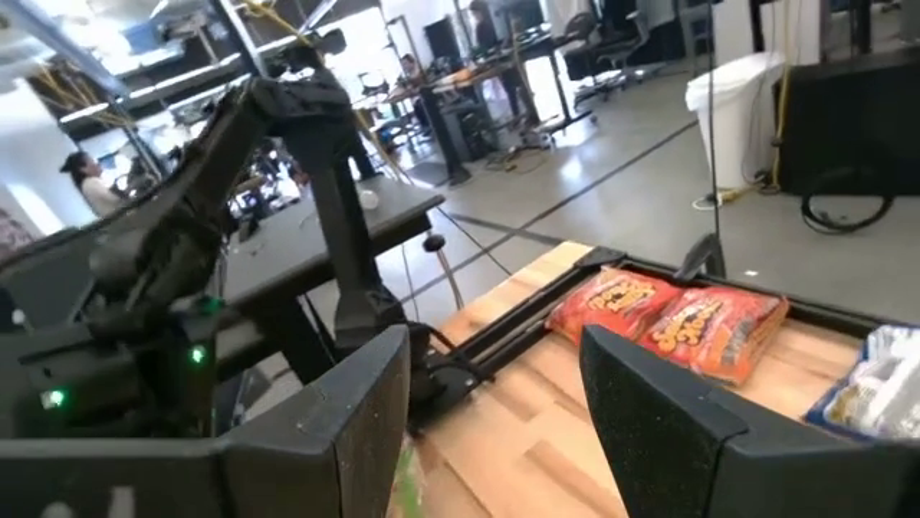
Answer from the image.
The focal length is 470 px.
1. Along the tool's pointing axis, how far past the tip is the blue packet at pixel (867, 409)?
211 mm
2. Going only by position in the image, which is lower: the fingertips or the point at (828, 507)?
the point at (828, 507)
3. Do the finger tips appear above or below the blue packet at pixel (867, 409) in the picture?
above
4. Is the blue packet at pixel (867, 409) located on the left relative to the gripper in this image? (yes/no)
no
